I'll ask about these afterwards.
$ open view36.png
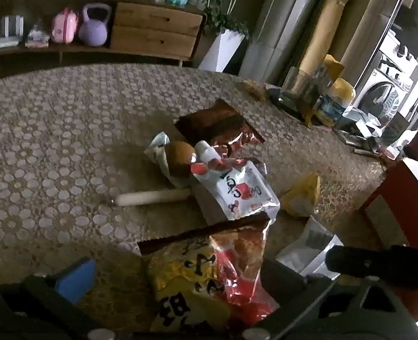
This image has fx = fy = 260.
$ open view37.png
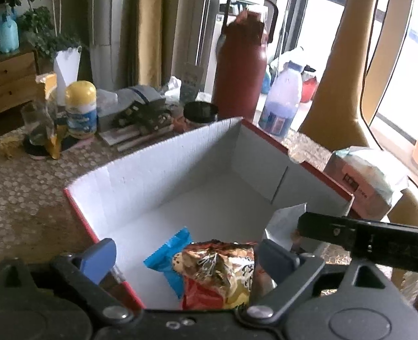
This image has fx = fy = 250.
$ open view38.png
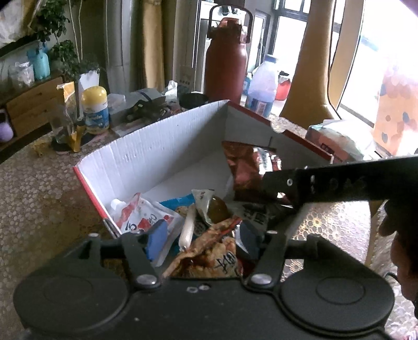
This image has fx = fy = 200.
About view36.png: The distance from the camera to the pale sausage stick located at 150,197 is 23.1 cm.
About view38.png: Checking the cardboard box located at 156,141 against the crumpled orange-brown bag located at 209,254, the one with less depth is the crumpled orange-brown bag.
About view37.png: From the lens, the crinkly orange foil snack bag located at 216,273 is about 19.7 cm away.
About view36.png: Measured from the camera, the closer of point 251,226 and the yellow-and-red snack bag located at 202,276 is the yellow-and-red snack bag located at 202,276.
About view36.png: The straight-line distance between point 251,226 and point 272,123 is 32.5 cm.
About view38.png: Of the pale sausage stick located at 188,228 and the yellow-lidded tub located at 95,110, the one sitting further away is the yellow-lidded tub.
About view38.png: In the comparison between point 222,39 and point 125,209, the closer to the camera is point 125,209.
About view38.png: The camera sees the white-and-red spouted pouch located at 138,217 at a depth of 21.7 cm.
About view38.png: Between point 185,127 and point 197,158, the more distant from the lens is point 197,158.
